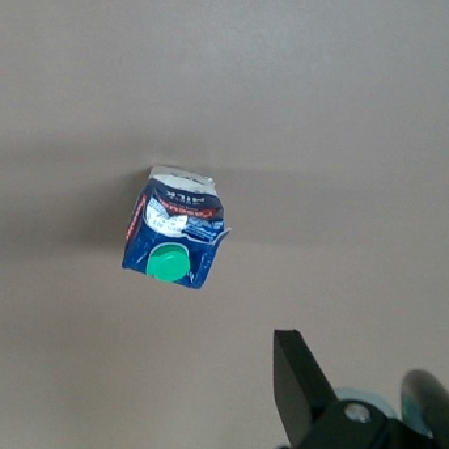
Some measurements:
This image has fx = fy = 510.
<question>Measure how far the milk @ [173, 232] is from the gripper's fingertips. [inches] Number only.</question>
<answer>9.4</answer>
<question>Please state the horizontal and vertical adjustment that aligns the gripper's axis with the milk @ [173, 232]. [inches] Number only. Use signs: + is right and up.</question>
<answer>1.0, -1.1</answer>
